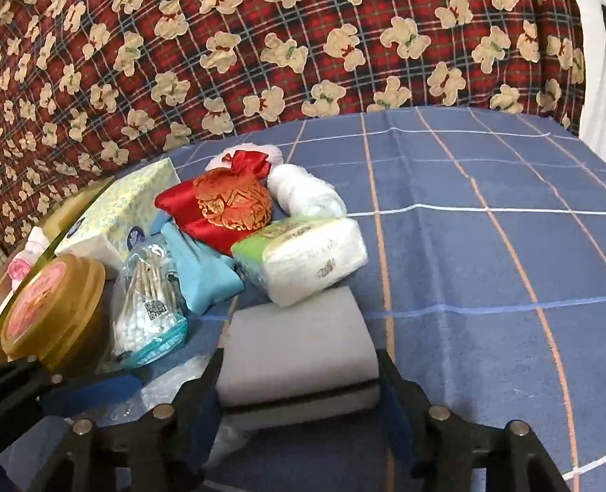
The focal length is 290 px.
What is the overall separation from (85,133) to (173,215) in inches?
20.62

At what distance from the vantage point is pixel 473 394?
0.097 meters

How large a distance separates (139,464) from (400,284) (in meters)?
0.146

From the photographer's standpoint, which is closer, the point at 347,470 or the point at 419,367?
the point at 347,470

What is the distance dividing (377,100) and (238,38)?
24.0 cm

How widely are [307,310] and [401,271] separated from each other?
0.231 ft

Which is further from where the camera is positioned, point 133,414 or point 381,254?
point 381,254

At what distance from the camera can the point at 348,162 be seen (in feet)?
0.937

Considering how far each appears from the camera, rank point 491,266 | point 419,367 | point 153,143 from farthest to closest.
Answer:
1. point 153,143
2. point 491,266
3. point 419,367

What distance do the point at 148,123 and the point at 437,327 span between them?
0.556 metres

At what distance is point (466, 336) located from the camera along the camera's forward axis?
0.391ft

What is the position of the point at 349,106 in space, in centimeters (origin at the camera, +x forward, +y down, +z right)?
(43.6, -23.1, 7.5)

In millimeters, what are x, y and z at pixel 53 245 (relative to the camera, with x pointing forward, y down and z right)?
(217, -10, -257)

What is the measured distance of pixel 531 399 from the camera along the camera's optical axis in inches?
3.32

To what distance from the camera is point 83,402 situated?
0.321 feet

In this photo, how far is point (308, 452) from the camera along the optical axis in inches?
3.78

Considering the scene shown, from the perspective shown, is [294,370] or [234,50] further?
[234,50]

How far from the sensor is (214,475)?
92mm

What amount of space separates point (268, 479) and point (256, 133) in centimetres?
45.8

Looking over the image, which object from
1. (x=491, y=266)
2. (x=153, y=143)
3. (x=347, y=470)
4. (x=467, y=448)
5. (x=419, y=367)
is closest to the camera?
(x=467, y=448)

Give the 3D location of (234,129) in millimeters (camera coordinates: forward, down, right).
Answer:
(481, -211, -120)

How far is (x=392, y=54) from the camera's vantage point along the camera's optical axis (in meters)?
0.361

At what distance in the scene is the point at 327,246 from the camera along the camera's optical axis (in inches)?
4.93
